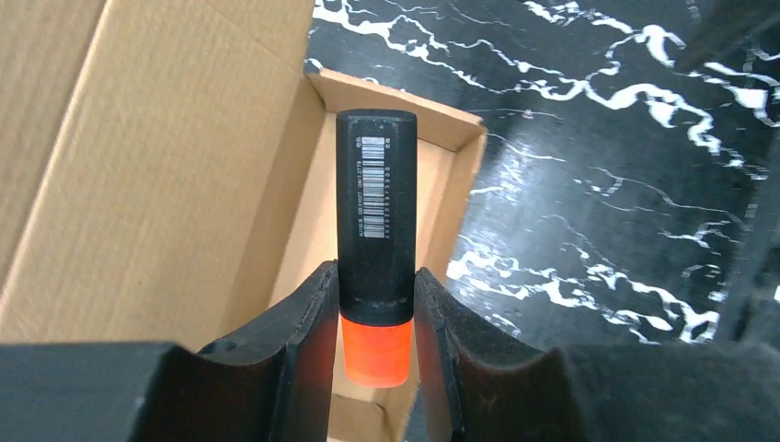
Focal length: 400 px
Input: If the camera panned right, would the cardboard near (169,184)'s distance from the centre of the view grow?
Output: yes
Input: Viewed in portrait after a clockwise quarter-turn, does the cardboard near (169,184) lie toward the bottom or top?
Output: top
